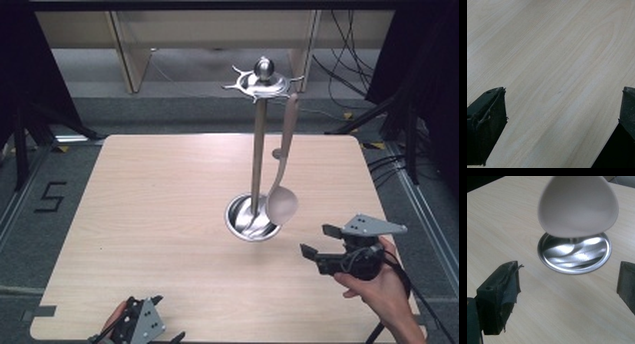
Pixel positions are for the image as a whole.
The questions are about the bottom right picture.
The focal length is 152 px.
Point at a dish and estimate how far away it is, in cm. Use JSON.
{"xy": [574, 251], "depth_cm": 29.6}
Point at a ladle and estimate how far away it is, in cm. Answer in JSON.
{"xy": [577, 205], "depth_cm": 16.8}
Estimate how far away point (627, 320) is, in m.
0.211
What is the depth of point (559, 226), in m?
0.168
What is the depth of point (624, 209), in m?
0.382
